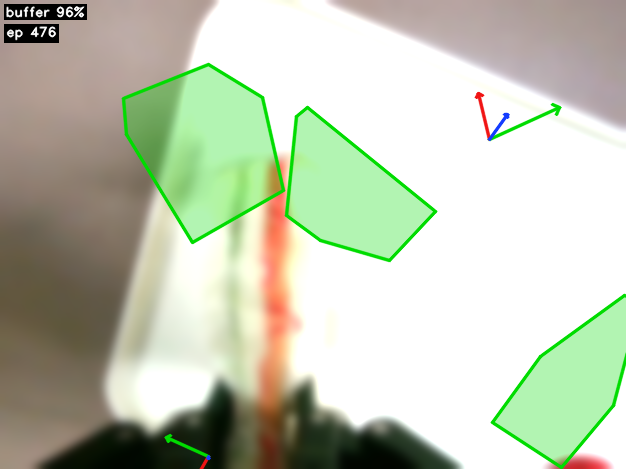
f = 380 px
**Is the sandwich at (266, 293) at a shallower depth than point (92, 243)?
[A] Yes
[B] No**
A

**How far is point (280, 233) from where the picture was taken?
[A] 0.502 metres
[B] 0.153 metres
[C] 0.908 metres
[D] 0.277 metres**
B

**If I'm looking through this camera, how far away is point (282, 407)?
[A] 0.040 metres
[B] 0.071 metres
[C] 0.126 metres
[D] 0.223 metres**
C

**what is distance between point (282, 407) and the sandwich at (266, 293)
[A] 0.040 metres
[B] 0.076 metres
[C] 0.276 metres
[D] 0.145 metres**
A

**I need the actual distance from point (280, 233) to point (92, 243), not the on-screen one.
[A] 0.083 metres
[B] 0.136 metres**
B

